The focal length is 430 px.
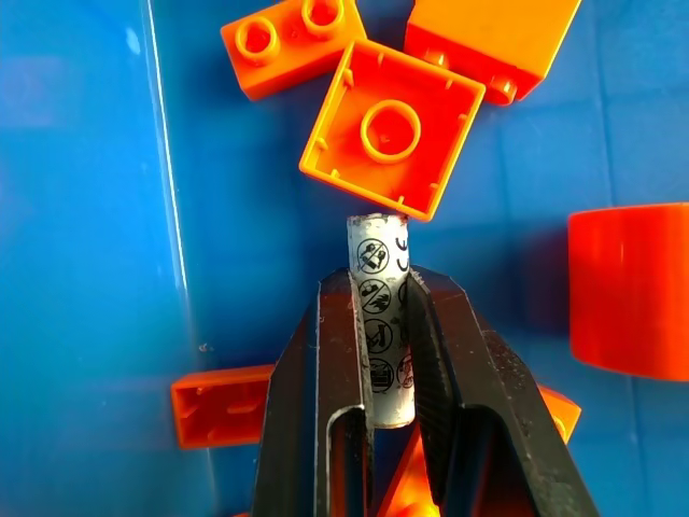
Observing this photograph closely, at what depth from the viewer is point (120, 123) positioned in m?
0.094

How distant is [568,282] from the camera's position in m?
0.103

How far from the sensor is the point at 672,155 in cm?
10.1

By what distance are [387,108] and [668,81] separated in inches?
2.75

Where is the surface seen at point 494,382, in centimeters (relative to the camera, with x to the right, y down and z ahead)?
(2.3, 1.8, 6.2)

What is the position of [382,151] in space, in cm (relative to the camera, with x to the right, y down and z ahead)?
(1.0, -2.4, 9.5)

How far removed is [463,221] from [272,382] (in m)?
0.063

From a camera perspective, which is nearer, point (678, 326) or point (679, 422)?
point (678, 326)

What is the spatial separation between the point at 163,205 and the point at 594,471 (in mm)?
127

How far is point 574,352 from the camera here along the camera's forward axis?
0.093 metres

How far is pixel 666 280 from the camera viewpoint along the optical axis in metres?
0.073

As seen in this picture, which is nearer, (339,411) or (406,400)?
(339,411)

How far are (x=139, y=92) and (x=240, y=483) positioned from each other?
0.335 ft

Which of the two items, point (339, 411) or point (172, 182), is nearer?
point (339, 411)

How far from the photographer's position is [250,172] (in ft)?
0.352

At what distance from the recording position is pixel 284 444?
0.186 ft

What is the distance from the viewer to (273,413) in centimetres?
6.1

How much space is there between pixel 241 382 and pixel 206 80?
7.5cm

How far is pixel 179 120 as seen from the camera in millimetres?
108

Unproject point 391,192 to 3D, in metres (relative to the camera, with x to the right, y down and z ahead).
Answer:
(0.012, -0.015, 0.096)
